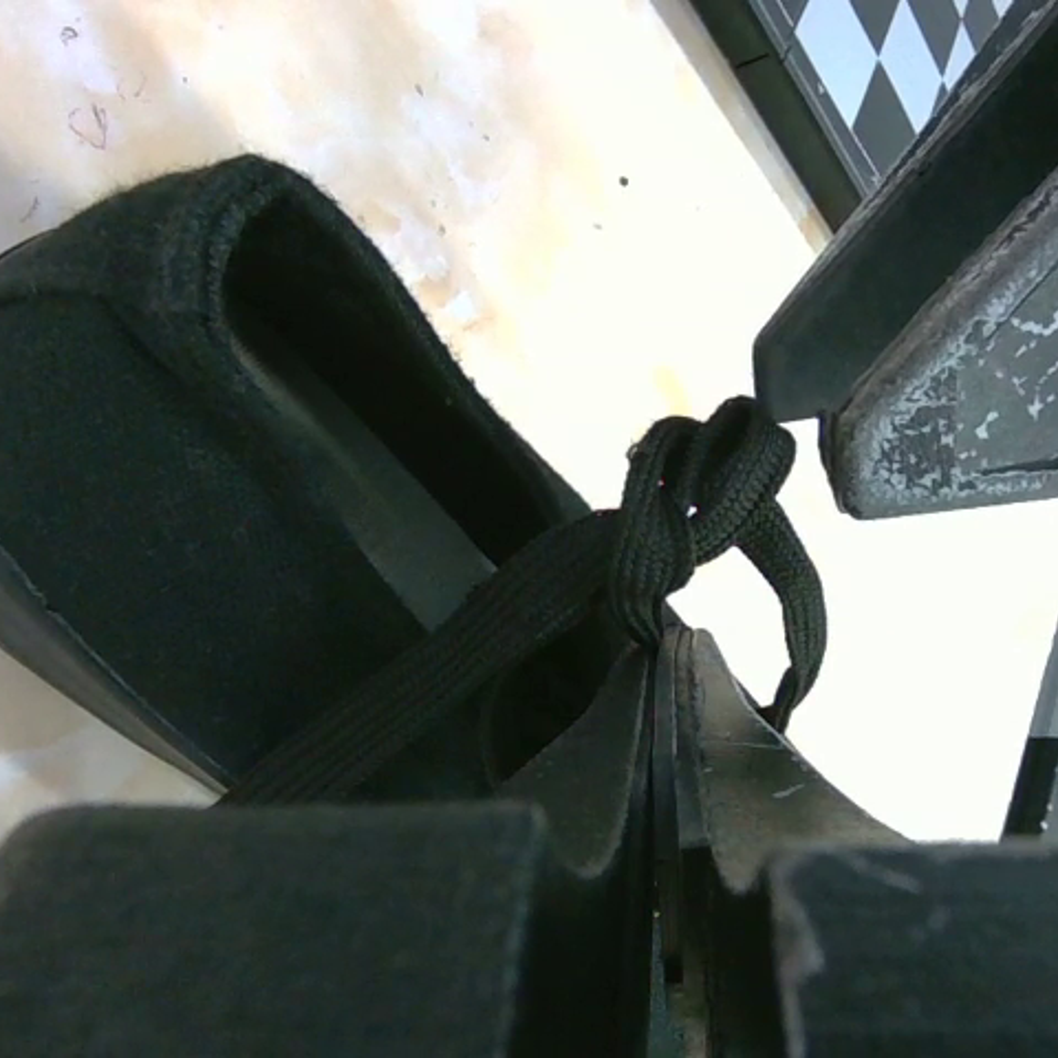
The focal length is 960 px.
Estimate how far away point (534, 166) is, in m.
0.222
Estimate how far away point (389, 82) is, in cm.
19.2
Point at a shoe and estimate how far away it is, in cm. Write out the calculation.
Location: (212, 479)
Edge pixels: (26, 242), (360, 677)
Span in the image = √((360 - 26)² + (677 - 242)²) = 548 px
Physical span ≈ 6.5 cm
Depth = focal length · physical span / span in the image = 960 · 6.5 / 548 = 11.4 cm
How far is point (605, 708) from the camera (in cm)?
11.2
